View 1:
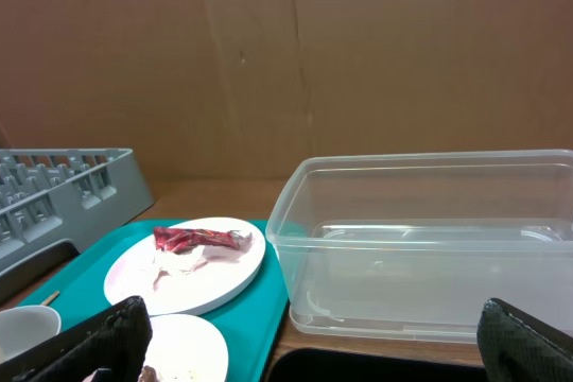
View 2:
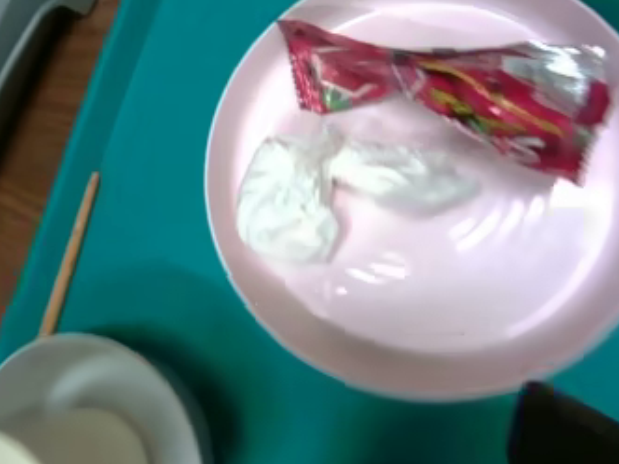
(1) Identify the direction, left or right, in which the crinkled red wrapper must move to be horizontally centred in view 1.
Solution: Right.
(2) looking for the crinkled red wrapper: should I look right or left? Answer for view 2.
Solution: Right.
